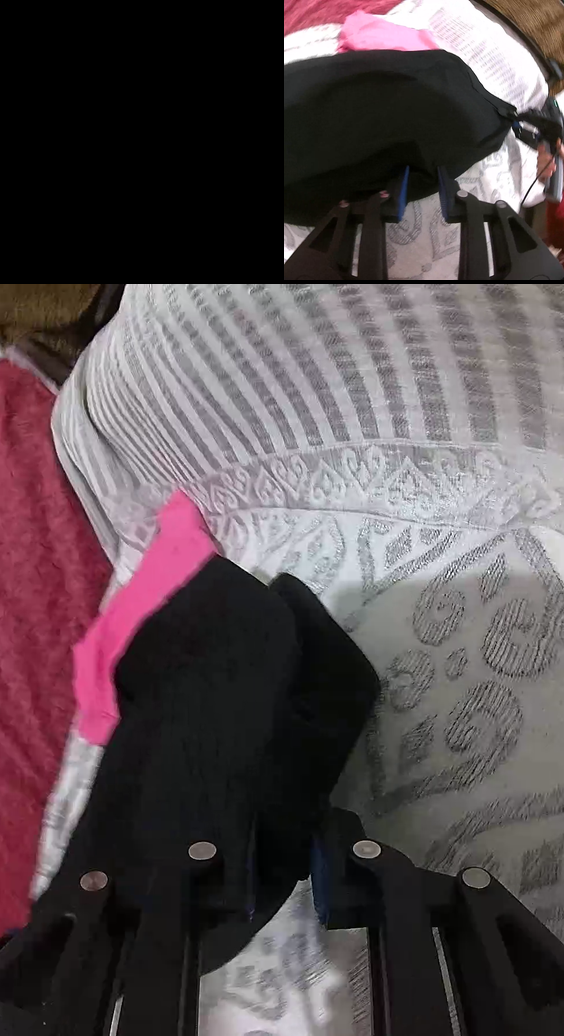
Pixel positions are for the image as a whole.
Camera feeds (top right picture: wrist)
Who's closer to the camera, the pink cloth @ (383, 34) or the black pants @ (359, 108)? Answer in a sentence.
The black pants are nearer.
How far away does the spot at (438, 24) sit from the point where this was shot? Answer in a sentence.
The camera is 331 mm from the spot at (438, 24).
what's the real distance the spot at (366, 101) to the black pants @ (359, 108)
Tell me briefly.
About 10 mm, straight-line.
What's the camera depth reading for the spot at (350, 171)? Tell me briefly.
Roughly 92 mm from the viewpoint.
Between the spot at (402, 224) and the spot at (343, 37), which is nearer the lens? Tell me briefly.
the spot at (402, 224)
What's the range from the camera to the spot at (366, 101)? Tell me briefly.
116 mm or so.
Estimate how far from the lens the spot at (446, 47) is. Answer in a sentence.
The spot at (446, 47) sits about 368 mm away.
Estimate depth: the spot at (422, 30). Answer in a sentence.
It's about 338 mm away.
